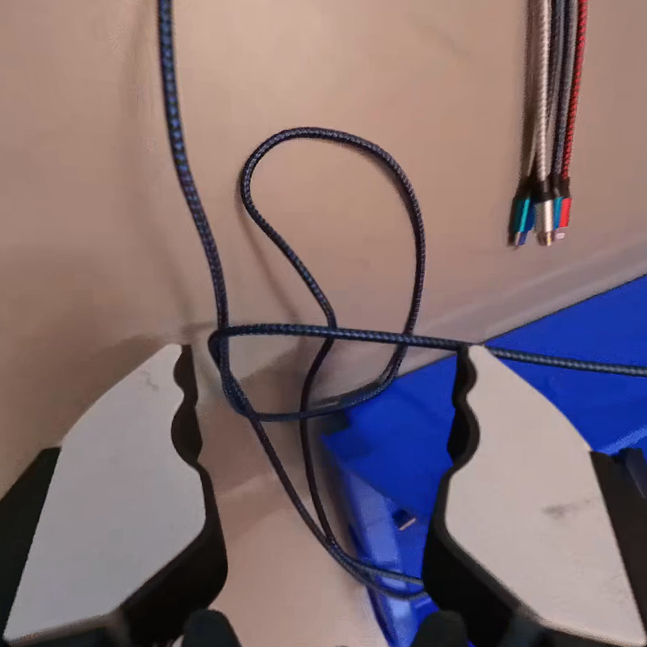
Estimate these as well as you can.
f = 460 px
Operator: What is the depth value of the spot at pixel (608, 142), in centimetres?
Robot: 22.7
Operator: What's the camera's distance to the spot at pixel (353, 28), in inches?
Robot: 7.0
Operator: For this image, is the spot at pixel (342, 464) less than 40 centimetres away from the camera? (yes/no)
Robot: yes
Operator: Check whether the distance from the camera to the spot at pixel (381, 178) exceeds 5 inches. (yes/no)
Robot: yes
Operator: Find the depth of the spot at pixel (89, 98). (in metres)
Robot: 0.157
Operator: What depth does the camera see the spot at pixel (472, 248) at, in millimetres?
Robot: 222
